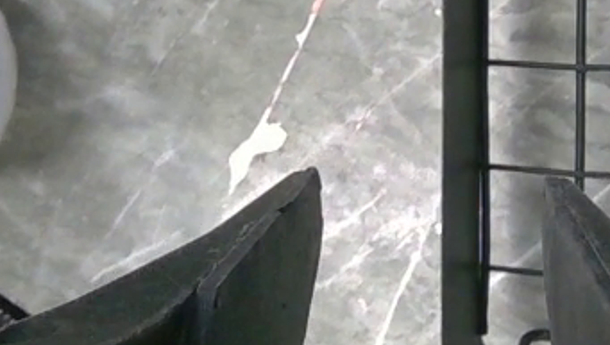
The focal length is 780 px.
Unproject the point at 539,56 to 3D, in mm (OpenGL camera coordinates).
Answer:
(84, 41, -268)

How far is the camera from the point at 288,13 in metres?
0.305

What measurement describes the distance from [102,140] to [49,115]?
0.092 feet

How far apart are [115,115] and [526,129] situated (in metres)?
0.173

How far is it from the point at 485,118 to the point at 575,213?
0.552ft

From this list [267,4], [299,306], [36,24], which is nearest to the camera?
[299,306]

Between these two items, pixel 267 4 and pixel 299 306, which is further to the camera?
pixel 267 4

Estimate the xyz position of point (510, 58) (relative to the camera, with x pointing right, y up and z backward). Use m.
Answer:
(0.074, 0.041, -0.272)

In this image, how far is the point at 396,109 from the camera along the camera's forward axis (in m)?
0.294

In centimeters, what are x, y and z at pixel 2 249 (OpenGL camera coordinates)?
(-13.0, -3.3, -38.0)

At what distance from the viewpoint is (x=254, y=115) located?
31.8cm

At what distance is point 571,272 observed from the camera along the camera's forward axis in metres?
0.100

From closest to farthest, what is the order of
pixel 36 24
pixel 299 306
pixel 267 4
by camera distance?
pixel 299 306, pixel 267 4, pixel 36 24

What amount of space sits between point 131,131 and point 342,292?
0.111 m

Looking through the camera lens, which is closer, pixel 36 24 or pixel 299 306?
pixel 299 306

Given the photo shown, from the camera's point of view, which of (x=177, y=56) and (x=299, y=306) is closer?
(x=299, y=306)

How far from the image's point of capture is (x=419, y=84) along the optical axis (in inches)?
11.34

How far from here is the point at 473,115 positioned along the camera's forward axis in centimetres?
27.1

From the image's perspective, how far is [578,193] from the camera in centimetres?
12.4

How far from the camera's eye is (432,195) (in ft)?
0.963

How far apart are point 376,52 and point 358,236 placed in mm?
72

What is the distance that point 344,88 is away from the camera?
11.83 inches

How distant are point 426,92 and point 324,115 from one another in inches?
1.66
